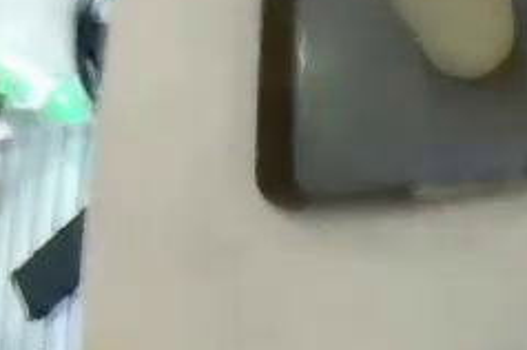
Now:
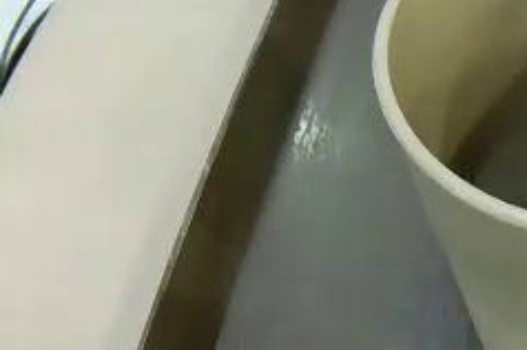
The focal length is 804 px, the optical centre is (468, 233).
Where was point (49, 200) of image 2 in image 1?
[164, 77]
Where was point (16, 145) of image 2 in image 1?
[128, 58]
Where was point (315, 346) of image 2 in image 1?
[344, 88]
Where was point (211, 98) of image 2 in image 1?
out of view
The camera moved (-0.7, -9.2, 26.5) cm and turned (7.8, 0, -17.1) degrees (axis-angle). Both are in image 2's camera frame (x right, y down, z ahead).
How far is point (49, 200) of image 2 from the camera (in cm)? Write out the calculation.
Same point in image 1: (164, 77)
Lens distortion: too large to triangulate
Depth by eye ~ 34.9 cm
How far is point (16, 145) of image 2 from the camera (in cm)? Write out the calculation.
Same point in image 1: (128, 58)
Lens distortion: too large to triangulate
Depth by eye ~ 36.6 cm
